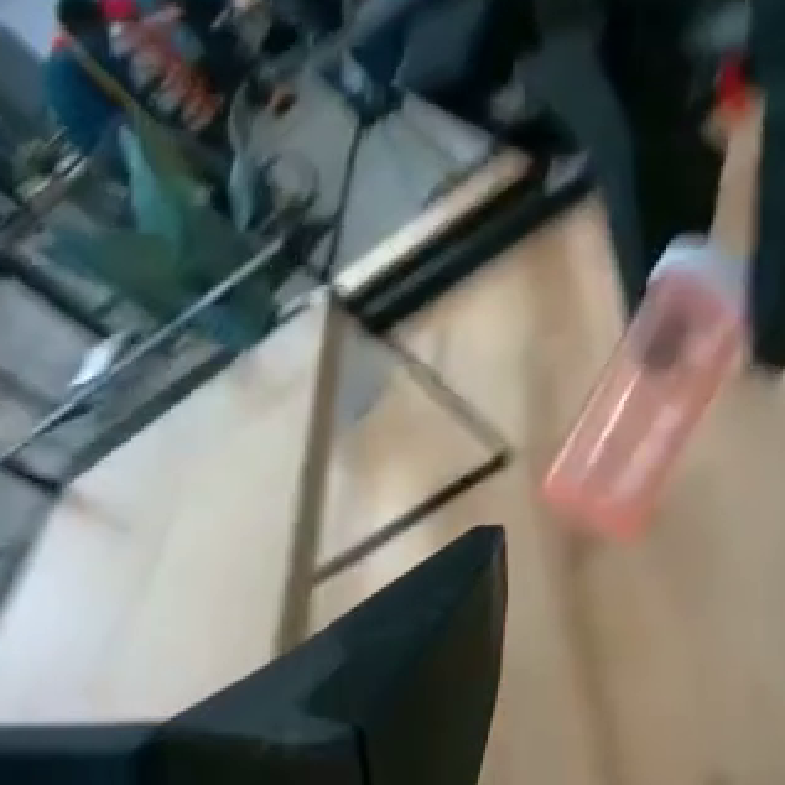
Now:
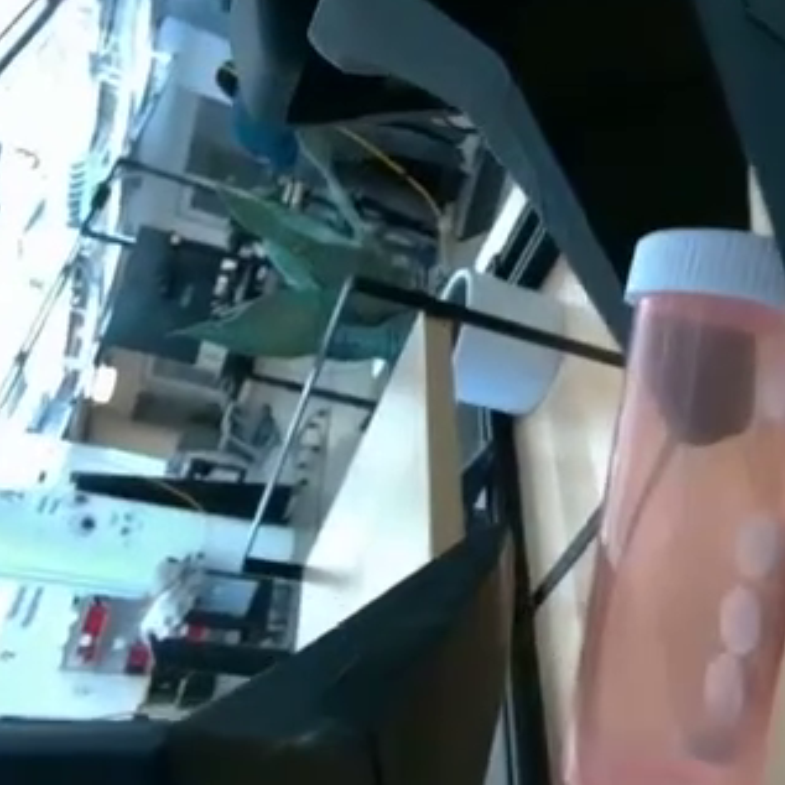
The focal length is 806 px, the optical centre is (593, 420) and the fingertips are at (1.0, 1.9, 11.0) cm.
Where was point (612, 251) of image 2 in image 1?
[648, 244]
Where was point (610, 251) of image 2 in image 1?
[646, 244]
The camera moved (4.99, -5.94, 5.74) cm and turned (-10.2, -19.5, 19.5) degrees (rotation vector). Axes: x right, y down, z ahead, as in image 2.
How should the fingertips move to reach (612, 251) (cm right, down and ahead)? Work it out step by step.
Match in image 1: (648, 244)
Lens distortion: small
Corrected for the turn = (648, 244) rotated by (10.2, 19.5, -19.5) degrees = (849, 7)
Shift in y = 7 - 251 = -244 px
Pixels from centre = 7 - 420 = -413 px
Depth = (focal length × move down - pixels from centre × move ahead) / shift = (806 × (-5.94) - (-413) × 5.74) / (-244) = (-4787.64 - (-2370.62)) / (-244) = -2417.02 / (-244) = 9.9 cm
Right of the camera = (x - centre x) × depth / focal length = (612 - 593) × 9.9 / 806 = 0.2 cm
Down from the camera = (y - centre y) × depth / focal length = (251 - 420) × 9.9 / 806 = -2.1 cm
Offset = (right, down, depth) - fingertips = (0.2, -2.1, 9.9) - (1.0, 1.9, 11.0) = (-0.8, -4.0, -1.1) cm
Between the fingers? no
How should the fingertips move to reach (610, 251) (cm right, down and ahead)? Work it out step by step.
Match in image 1: (646, 244)
Lens distortion: small
Corrected for the turn = (646, 244) rotated by (10.2, 19.5, -19.5) degrees = (847, 9)
Shift in y = 9 - 251 = -242 px
Pixels from centre = 9 - 420 = -411 px
Depth = (focal length × move down - pixels from centre × move ahead) / shift = (806 × (-5.94) - (-411) × 5.74) / (-242) = (-4787.64 - (-2359.14)) / (-242) = -2428.5 / (-242) = 10.0 cm
Right of the camera = (x - centre x) × depth / focal length = (610 - 593) × 10.0 / 806 = 0.2 cm
Down from the camera = (y - centre y) × depth / focal length = (251 - 420) × 10.0 / 806 = -2.1 cm
Offset = (right, down, depth) - fingertips = (0.2, -2.1, 10.0) - (1.0, 1.9, 11.0) = (-0.8, -4.0, -1.0) cm
Between the fingers? no
